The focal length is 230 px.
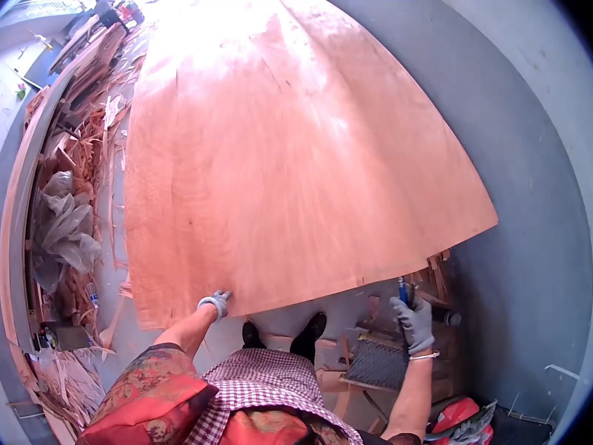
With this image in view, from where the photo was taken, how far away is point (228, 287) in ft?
2.216

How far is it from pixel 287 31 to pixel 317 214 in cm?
80.0

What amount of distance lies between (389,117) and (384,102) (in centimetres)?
7.3

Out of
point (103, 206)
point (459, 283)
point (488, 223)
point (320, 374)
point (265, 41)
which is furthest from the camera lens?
point (103, 206)

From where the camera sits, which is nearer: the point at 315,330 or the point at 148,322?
the point at 148,322

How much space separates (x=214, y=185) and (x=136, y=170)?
1.298 ft

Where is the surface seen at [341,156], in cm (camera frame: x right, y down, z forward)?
(12.6, -18.0, 60.6)

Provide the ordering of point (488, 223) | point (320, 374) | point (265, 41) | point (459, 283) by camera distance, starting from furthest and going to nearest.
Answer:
point (320, 374) > point (459, 283) > point (265, 41) > point (488, 223)

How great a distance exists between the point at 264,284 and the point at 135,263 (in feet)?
1.701

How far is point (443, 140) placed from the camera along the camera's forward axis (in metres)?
0.697

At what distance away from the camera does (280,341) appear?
3.568 feet

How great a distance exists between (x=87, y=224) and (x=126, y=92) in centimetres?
169.2

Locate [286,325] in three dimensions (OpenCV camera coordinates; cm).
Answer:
(-4.8, 53.8, 111.1)

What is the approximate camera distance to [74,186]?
1217 millimetres

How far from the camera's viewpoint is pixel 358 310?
1.120m

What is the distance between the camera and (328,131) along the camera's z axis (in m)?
0.623

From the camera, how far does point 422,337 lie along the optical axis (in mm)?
345

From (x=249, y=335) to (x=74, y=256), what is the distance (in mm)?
1654

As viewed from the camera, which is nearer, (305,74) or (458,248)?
(305,74)

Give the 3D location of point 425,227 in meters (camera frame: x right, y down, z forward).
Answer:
(0.415, 0.015, 0.650)

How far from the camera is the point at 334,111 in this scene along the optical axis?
0.585m

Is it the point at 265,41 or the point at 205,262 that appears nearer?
the point at 205,262

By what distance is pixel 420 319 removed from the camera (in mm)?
361
